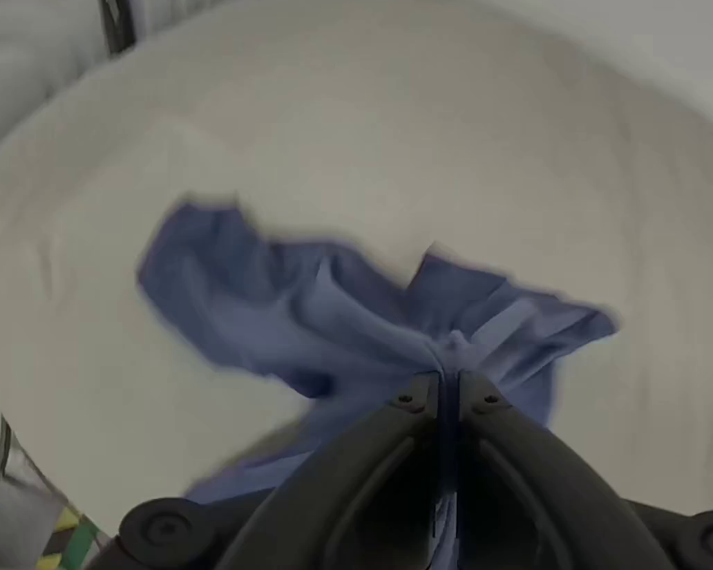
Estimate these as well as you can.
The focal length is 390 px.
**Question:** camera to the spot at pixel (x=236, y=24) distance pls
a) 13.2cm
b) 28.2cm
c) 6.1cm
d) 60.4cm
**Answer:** d

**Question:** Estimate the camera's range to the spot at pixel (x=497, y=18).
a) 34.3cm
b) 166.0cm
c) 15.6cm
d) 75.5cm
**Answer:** d

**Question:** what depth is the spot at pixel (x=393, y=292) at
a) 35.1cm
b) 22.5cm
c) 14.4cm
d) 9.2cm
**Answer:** a

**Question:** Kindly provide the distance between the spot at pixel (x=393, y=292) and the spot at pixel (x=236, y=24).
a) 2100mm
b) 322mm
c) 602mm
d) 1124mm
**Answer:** c

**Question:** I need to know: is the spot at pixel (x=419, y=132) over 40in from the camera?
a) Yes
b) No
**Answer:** b

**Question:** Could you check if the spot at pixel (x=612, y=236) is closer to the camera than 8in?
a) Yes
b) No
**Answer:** b

